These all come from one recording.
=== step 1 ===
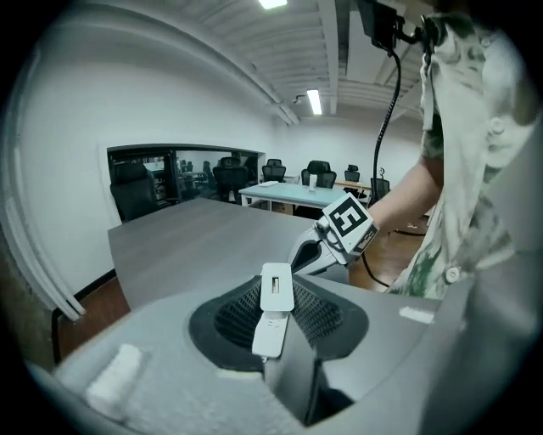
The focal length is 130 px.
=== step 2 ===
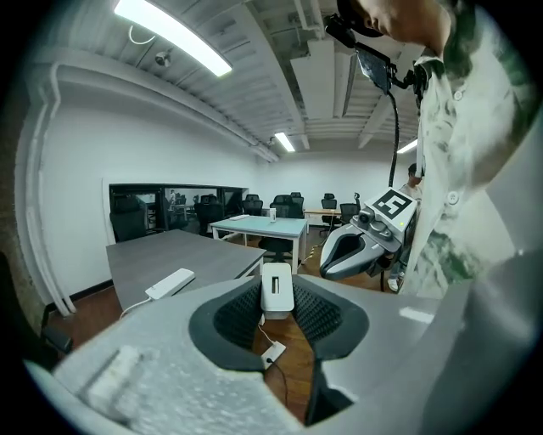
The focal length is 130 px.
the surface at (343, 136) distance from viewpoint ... 9.9 ft
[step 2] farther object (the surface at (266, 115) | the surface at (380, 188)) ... the surface at (380, 188)
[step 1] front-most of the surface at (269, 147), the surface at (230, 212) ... the surface at (230, 212)
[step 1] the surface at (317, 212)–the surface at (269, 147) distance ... 9.1 ft
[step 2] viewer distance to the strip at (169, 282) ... 1.3 ft
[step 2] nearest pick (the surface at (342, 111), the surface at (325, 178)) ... the surface at (342, 111)
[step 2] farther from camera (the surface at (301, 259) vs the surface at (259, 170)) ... the surface at (259, 170)
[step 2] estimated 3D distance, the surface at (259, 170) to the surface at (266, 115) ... 7.0 ft
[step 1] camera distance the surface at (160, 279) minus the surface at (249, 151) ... -7.9 ft
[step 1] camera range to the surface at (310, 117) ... 10.2 ft
